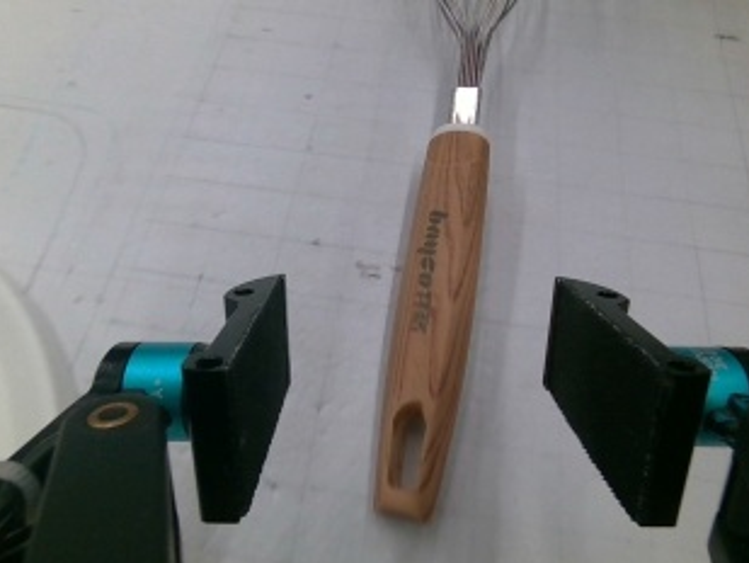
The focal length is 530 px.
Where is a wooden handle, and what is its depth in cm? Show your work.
Pixel: (430, 333)
Edges: (400, 515), (464, 129)
Apparent span = √((464 − 400)² + (515 − 129)²) = 391 px
Actual span ≈ 11.8 cm
Distance = focal length × actual span ÷ apparent span = 530 × 11.8 ÷ 391 = 16.0 cm
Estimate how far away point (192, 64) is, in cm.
22.3
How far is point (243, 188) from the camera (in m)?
0.194
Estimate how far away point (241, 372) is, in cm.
7.8
